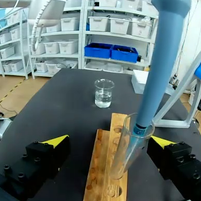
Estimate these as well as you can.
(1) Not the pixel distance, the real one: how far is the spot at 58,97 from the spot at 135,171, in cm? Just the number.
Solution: 37.0
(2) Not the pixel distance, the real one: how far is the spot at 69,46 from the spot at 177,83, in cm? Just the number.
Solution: 251.9
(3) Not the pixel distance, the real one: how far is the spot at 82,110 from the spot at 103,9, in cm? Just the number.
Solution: 160.0
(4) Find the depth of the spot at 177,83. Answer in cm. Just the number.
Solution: 219.5
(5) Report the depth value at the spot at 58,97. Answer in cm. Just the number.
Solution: 42.2
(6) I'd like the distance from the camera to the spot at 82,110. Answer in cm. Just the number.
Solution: 37.7
